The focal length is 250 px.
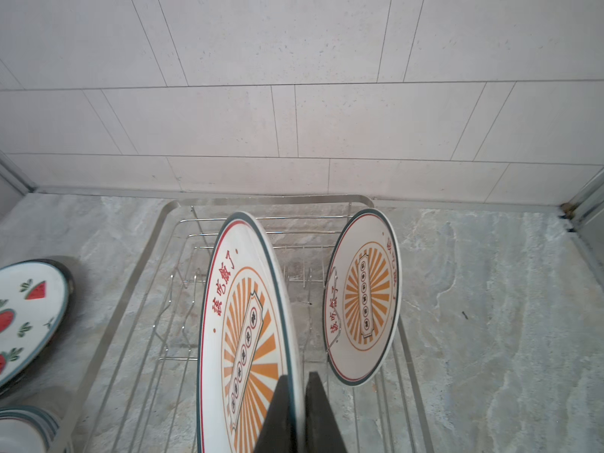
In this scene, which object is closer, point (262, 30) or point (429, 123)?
point (262, 30)

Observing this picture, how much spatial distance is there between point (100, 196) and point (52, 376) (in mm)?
361

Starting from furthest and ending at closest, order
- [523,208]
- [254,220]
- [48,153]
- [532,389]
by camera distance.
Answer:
1. [48,153]
2. [523,208]
3. [532,389]
4. [254,220]

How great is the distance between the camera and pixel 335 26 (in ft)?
1.153

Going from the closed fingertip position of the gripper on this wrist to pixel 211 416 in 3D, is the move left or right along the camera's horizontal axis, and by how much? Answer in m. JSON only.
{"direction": "left", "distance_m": 0.062}

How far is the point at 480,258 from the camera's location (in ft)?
1.405

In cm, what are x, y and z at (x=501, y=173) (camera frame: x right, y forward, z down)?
(35.9, 48.1, -8.7)

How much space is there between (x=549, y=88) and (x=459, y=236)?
0.724 feet

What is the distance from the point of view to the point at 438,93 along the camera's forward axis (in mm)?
399

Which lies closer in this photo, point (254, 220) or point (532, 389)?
point (254, 220)

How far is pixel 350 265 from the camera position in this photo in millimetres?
337

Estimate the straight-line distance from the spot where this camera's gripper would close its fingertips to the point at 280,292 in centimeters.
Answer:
3.6

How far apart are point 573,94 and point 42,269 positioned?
0.853 m

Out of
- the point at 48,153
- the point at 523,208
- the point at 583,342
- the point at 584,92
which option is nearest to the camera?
the point at 583,342

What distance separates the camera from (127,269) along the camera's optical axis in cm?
43.9

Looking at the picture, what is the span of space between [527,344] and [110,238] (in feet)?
2.316

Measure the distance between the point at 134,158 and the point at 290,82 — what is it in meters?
0.371

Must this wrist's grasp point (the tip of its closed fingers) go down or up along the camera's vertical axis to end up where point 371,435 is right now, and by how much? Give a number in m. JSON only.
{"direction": "down", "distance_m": 0.171}

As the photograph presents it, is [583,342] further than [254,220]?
Yes

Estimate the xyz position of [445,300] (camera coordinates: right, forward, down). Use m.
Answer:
(0.215, 0.384, 0.106)

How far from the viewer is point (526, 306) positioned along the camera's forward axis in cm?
37.5

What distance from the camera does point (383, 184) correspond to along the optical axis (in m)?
0.524

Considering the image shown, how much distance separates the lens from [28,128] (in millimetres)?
501

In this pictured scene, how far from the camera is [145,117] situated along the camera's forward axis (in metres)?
0.467

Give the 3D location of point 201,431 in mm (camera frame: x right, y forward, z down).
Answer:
(-74, 173, 140)

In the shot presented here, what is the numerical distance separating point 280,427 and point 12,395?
1.630ft

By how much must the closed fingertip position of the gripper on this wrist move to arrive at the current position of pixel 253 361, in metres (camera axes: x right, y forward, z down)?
(-0.022, 0.045, 0.014)
